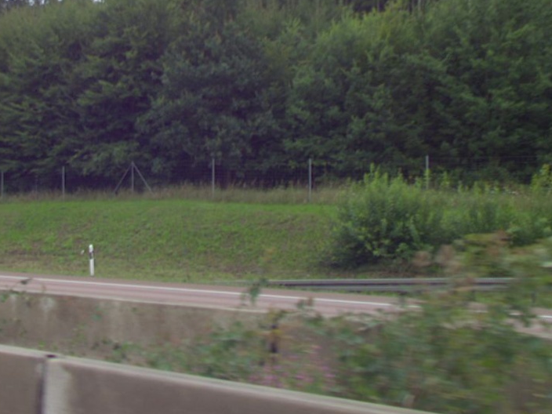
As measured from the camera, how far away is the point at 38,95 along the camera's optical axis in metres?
45.0

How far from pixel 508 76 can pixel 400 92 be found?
198 inches

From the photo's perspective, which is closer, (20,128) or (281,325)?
(281,325)

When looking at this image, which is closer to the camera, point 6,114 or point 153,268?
point 153,268

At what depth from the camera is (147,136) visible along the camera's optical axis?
41.2 m

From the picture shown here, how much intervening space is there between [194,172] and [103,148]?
5.24 m

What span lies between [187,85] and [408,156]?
1138 centimetres

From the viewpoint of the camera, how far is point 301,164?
126ft

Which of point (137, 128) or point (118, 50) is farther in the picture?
point (118, 50)

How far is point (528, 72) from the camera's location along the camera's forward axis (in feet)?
118

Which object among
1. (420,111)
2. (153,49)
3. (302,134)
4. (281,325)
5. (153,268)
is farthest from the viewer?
(153,49)

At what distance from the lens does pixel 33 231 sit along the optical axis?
36935mm

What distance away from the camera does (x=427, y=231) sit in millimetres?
26685

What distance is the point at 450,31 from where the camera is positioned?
37702mm

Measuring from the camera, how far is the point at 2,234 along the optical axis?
37691mm

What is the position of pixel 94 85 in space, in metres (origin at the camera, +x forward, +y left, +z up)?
(42.48, 9.98, 6.57)

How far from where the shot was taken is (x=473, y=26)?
37487 mm

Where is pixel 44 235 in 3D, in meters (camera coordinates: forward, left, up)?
(36.09, 10.95, -1.36)

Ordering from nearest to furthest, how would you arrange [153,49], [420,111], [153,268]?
[153,268]
[420,111]
[153,49]

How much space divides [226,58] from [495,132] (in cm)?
1236

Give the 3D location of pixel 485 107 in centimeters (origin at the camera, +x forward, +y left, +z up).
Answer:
(3426, -814, 390)

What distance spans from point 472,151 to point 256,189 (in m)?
10.8

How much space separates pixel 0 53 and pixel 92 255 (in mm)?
22277
